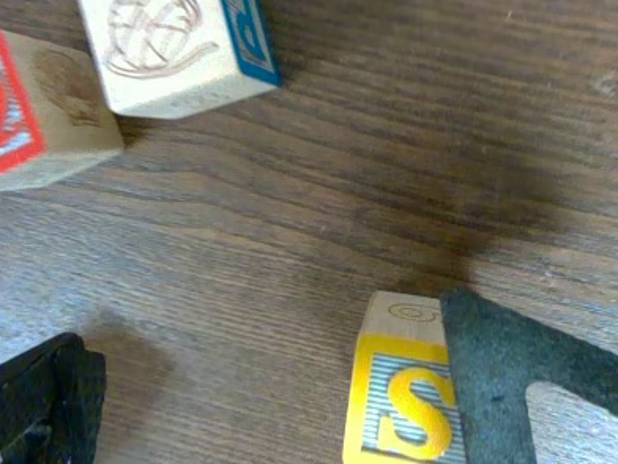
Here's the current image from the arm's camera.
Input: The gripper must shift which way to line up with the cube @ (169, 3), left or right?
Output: For the cube @ (169, 3), it's left.
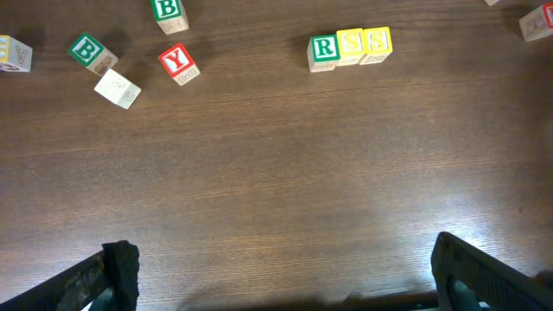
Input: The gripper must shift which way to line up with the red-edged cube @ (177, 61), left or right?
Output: For the red-edged cube @ (177, 61), it's left.
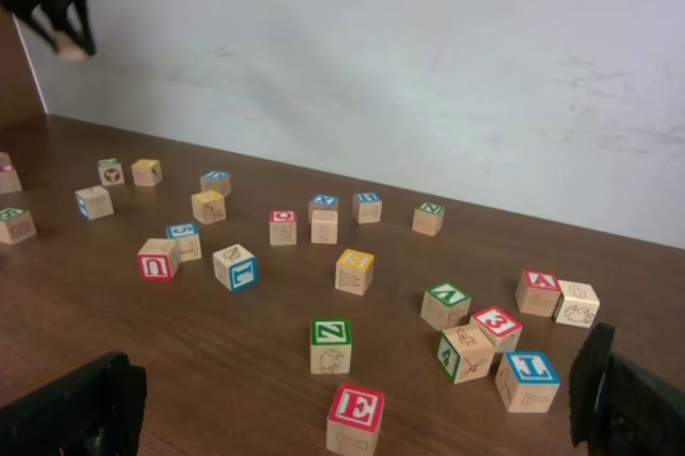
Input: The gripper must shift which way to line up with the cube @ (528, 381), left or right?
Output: For the cube @ (528, 381), it's right.
